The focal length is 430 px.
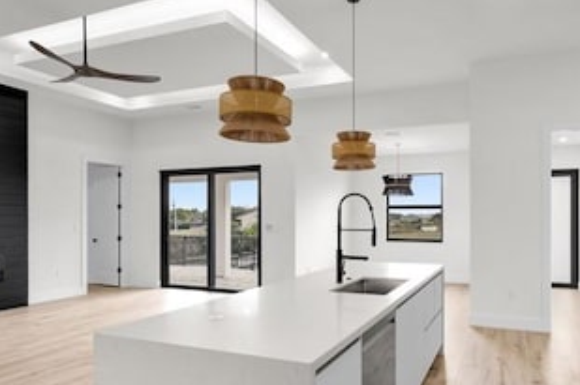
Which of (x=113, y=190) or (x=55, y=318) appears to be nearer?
(x=55, y=318)

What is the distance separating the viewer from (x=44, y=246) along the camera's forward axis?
6883 millimetres

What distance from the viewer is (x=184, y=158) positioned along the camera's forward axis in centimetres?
795

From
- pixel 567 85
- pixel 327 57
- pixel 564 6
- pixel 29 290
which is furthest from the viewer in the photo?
pixel 29 290

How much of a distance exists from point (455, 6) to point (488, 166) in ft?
6.25

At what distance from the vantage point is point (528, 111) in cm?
455

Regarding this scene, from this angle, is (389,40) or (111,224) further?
(111,224)

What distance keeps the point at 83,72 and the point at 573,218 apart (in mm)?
7397

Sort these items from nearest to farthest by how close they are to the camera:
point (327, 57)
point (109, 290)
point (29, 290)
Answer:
point (327, 57), point (29, 290), point (109, 290)

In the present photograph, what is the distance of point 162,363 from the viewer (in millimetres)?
1518

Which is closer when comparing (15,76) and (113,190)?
(15,76)

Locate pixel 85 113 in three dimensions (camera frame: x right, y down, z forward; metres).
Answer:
(-3.23, -1.26, 7.63)

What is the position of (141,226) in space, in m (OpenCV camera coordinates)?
(-2.60, 0.65, 8.29)

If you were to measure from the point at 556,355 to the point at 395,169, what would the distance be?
548cm

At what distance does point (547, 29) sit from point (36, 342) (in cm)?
591

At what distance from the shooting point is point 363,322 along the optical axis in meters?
1.74

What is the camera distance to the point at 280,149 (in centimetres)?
713

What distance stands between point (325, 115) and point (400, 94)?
1173 mm

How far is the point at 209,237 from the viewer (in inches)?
307

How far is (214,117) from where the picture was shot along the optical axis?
7.53 m

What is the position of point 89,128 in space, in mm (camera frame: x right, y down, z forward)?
(-3206, -1021, 7686)

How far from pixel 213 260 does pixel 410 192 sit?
3.70m

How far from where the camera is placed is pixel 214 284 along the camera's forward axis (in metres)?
7.84
